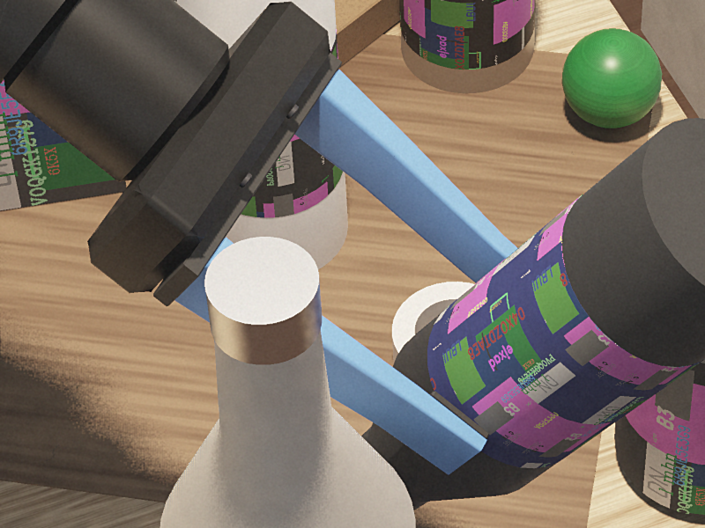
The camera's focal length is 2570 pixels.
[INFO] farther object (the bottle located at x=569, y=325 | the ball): the ball
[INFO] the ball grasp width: 4.2cm
